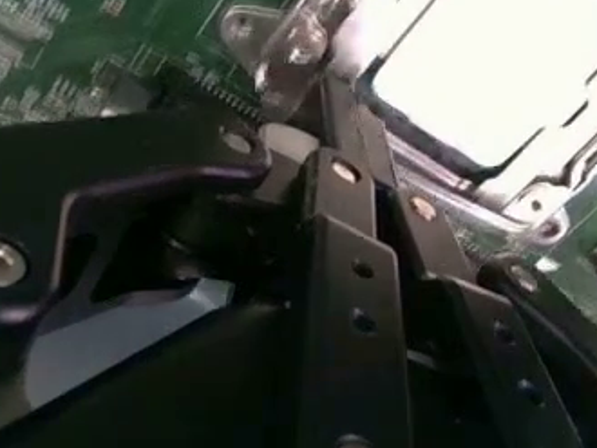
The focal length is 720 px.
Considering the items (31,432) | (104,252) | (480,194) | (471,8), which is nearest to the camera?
(31,432)

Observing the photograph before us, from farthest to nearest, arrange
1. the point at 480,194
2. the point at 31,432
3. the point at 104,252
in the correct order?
1. the point at 480,194
2. the point at 104,252
3. the point at 31,432

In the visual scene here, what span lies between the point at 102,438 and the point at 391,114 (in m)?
0.114

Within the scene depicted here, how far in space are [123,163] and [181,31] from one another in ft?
0.239

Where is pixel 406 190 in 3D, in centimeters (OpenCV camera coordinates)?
(1.9, -0.6, 12.9)

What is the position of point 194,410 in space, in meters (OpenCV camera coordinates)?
(-0.010, 0.018, 0.072)

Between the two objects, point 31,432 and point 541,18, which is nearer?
point 31,432

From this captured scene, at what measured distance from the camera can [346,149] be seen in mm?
130

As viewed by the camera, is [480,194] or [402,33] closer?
[402,33]

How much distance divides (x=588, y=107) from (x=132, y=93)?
10.3 centimetres

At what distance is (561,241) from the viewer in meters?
0.192

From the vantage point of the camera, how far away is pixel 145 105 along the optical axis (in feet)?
0.493

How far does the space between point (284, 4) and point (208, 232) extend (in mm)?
68

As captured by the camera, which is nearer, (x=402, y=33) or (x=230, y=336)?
(x=230, y=336)

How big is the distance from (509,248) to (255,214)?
105 millimetres

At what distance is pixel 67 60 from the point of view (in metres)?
0.160

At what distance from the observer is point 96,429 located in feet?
0.216

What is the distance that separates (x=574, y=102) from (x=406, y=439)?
115 millimetres

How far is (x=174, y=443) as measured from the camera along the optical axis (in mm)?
68

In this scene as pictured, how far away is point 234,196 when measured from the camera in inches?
4.22

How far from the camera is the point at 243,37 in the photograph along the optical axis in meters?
0.157

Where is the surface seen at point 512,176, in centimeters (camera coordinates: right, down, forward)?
(5.2, -1.2, 17.3)

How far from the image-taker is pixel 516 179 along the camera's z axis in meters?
0.174
